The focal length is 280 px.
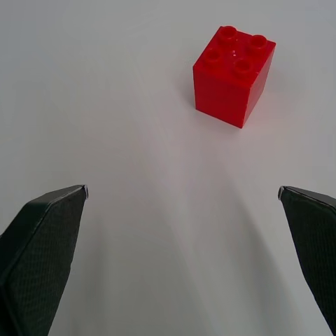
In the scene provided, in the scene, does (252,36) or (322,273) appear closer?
(322,273)

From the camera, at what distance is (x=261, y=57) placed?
0.439 feet

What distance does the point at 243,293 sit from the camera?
0.12m

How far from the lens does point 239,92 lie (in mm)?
133

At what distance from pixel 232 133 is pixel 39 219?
115 millimetres

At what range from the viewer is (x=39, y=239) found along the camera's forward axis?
0.07m

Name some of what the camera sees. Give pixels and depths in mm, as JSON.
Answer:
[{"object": "red cube", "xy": [233, 66], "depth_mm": 134}]

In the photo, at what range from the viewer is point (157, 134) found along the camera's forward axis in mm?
162

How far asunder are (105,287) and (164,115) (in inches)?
3.92

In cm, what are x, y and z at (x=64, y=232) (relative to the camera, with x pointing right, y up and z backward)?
(-3.1, -1.9, -8.2)

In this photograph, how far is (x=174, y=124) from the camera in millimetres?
163

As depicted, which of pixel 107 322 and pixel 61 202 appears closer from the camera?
pixel 61 202

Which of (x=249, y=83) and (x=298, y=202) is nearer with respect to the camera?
(x=298, y=202)

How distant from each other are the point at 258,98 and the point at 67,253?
0.13 meters

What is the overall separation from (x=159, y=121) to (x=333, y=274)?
120mm

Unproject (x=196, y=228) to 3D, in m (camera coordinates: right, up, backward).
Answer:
(0.014, -0.029, -0.135)

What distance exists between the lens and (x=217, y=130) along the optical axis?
0.16 meters

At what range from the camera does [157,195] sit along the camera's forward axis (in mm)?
145
